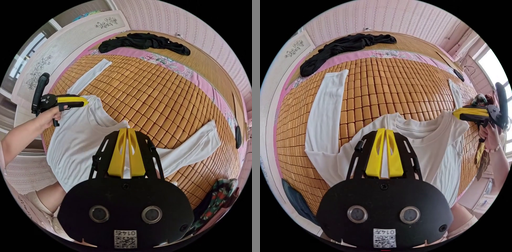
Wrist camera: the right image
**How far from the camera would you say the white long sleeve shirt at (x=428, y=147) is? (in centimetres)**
22.2

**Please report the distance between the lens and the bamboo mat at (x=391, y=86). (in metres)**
0.251

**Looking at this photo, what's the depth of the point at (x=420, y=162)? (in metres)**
0.208

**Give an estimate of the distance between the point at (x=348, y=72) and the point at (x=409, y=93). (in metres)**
0.272

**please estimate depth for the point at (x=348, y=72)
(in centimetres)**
23.1

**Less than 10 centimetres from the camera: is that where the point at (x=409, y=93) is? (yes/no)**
no

